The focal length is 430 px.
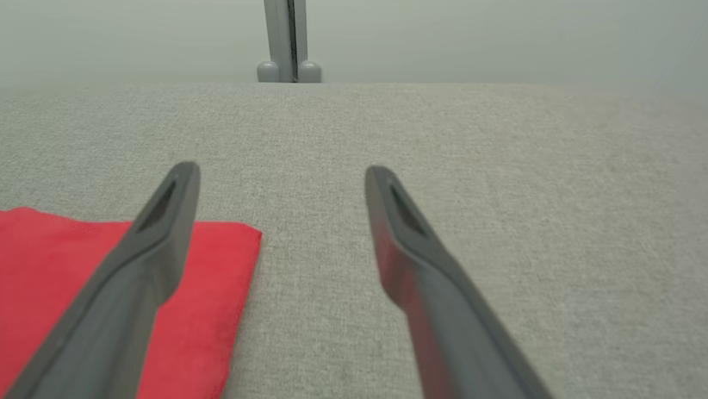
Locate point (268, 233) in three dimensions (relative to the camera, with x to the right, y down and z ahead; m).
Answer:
(-0.052, 0.021, 0.253)

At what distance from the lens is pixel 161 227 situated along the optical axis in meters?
0.08

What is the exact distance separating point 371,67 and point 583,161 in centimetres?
42.1

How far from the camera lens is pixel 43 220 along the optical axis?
0.22m

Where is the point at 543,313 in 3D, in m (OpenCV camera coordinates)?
(0.093, 0.056, 0.232)

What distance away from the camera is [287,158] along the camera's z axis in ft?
1.00

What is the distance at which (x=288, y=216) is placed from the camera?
0.26m

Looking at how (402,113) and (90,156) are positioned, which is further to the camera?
(402,113)

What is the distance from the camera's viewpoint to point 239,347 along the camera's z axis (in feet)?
0.68

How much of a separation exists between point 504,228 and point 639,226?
0.08m

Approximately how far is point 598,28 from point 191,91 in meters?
0.57

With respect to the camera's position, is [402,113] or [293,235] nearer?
[293,235]

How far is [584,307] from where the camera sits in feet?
0.77

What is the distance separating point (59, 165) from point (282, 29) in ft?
1.41

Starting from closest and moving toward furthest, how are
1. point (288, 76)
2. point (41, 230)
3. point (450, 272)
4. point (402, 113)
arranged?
point (450, 272)
point (41, 230)
point (402, 113)
point (288, 76)

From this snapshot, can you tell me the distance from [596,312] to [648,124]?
206 mm

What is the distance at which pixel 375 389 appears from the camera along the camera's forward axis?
20.0 centimetres

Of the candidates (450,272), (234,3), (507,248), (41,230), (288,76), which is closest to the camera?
(450,272)

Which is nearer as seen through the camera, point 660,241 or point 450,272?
point 450,272

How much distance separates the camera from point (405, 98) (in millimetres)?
383

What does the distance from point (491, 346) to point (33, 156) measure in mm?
364

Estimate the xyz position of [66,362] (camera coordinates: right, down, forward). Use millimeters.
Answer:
(-40, 23, 56)

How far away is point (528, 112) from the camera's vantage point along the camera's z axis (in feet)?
1.21
